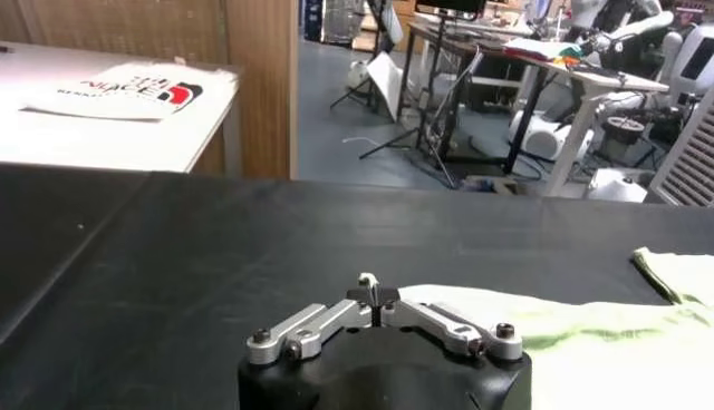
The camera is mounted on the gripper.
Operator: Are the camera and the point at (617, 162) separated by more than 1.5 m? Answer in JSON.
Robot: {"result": true}
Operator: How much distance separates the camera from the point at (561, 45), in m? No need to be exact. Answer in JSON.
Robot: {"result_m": 1.6}
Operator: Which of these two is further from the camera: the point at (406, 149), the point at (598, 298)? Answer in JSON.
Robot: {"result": "point at (406, 149)"}
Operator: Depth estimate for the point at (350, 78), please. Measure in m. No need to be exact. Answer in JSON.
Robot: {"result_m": 3.8}
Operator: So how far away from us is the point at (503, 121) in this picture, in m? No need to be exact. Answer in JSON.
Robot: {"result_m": 3.5}
